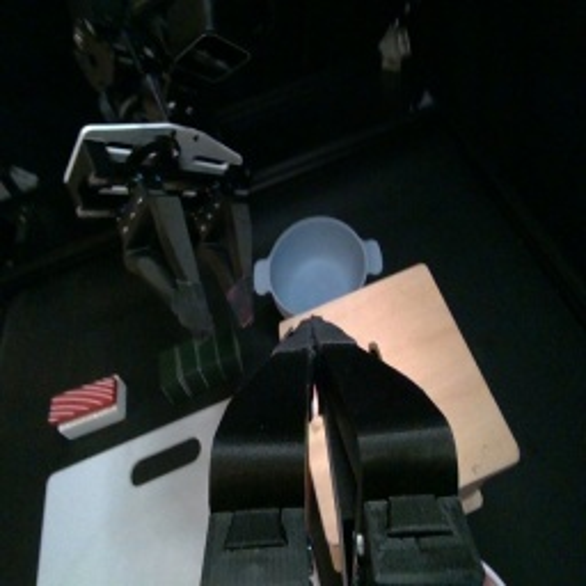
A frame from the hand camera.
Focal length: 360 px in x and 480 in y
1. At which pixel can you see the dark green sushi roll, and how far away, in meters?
(202,362), 0.419 meters
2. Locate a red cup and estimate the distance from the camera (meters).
The camera can't see the red cup from here.
